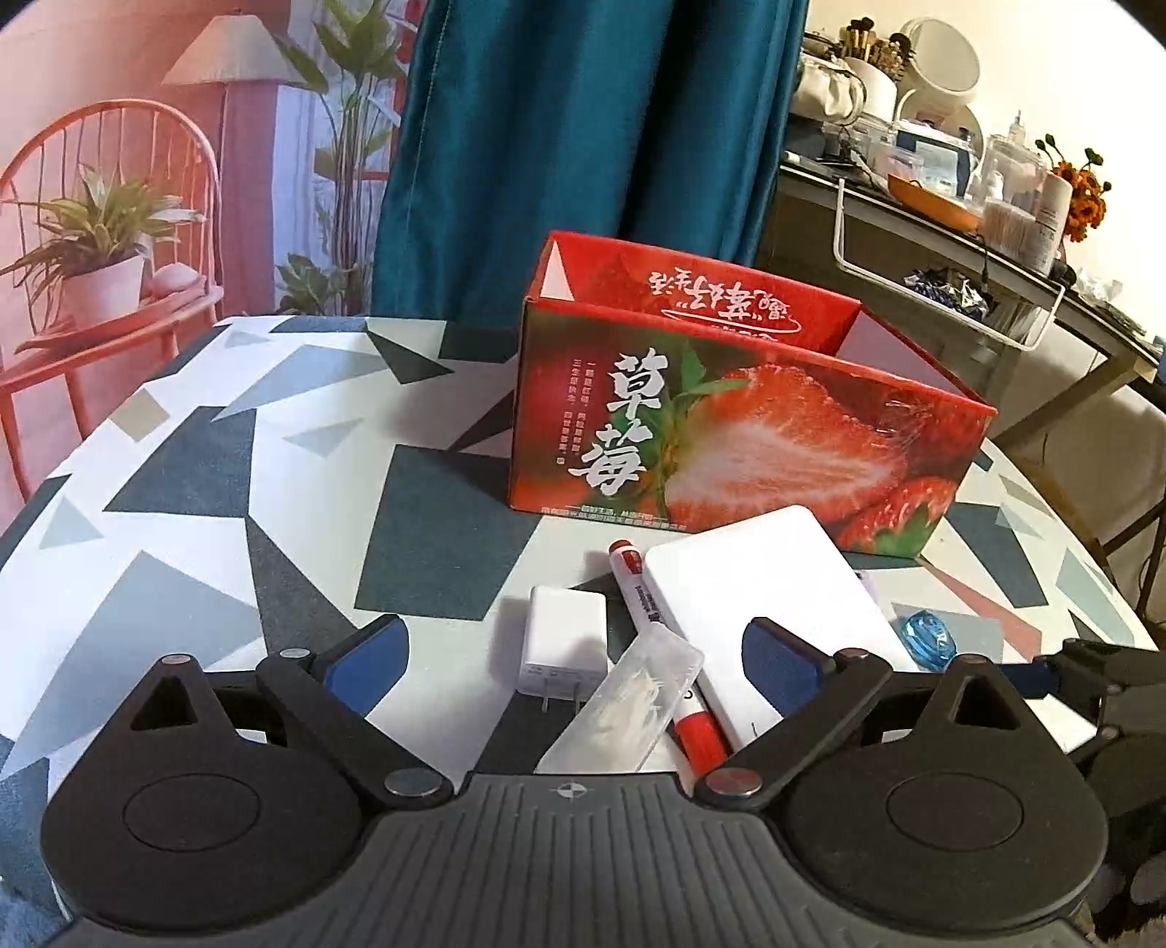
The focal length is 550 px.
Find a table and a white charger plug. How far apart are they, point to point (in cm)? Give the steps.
Table: at (292, 475), depth: about 31.4 cm
White charger plug: at (565, 642), depth: about 22.3 cm
Difference across the image: about 19.0 cm
Depth difference = 31.4 - 22.3 = 9.1 cm
Distance = sqrt(difference across the image^2 + depth difference^2) = sqrt(19.0^2 + 9.1^2) = 21.1 cm
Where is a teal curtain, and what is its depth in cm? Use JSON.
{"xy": [584, 146], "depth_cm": 44.4}
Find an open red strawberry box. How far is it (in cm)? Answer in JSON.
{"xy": [737, 431], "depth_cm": 28.7}
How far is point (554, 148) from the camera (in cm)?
44.1
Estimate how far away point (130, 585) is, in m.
0.215
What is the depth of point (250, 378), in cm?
40.7
